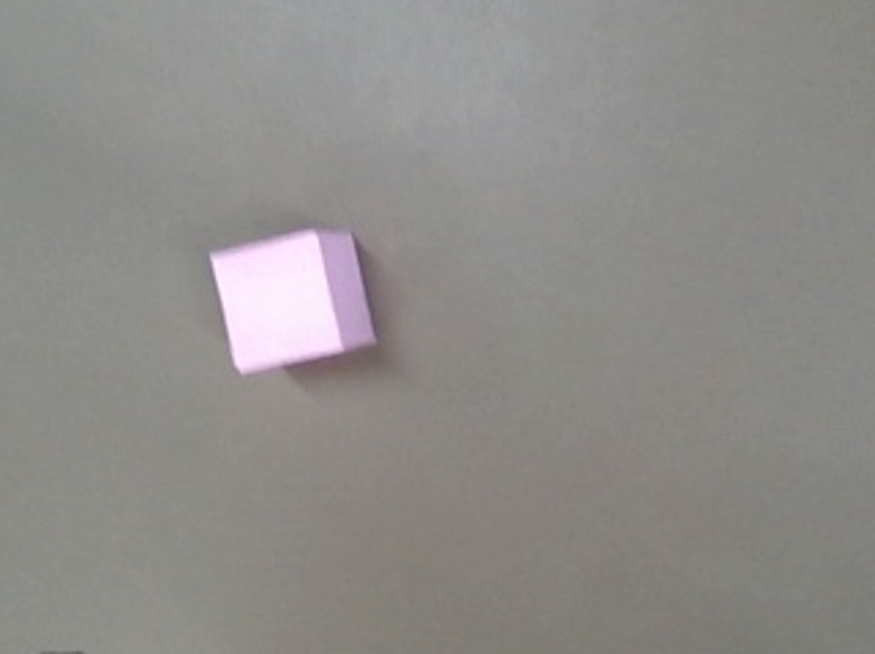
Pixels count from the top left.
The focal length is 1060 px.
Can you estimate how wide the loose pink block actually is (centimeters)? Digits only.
7.5

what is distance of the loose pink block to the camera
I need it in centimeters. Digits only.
54.3

